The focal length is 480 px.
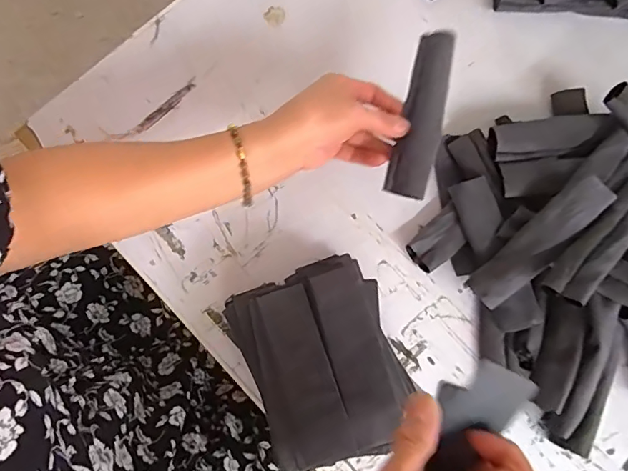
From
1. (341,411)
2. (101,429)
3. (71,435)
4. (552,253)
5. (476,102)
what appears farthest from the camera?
(476,102)

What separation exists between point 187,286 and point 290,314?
11.6cm

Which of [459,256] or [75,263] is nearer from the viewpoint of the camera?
[459,256]

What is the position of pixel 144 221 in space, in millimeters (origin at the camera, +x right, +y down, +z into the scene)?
(-139, -11, 380)

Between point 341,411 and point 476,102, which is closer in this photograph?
point 341,411

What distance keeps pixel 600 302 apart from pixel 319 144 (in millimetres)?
293

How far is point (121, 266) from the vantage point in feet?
1.90

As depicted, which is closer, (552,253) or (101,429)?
(101,429)

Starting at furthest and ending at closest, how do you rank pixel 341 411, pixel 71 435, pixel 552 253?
pixel 552 253 → pixel 341 411 → pixel 71 435

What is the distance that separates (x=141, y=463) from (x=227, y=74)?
39.7 centimetres

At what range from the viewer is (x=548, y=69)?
1.841 feet

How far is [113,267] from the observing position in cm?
57.4

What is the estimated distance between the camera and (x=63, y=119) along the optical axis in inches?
19.14

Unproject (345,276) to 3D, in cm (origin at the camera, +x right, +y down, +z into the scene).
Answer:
(2.6, 3.6, 43.5)

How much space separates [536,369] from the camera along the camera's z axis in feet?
1.54

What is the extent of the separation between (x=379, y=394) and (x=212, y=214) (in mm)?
236

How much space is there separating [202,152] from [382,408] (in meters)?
0.26

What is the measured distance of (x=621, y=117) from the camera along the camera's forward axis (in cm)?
50.1

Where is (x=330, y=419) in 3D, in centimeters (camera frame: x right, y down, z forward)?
(1.2, 15.7, 41.6)

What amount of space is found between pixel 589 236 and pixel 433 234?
13.4 centimetres

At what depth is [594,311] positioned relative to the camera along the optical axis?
461 mm

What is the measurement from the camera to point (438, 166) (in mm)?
523

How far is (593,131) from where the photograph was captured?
1.706 feet
